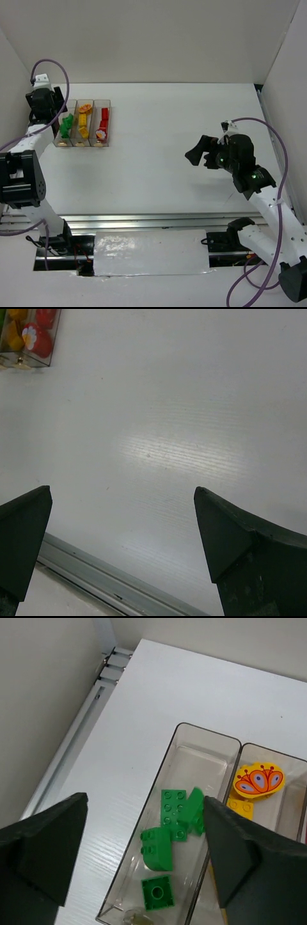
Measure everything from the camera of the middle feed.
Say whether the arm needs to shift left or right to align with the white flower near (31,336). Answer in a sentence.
In this image, the white flower near (31,336) sits on the gripper's left.

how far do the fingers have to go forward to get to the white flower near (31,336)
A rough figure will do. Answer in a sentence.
Projected onto the approach axis, the distance from the fingertips to the white flower near (31,336) comes to 0.39 m.

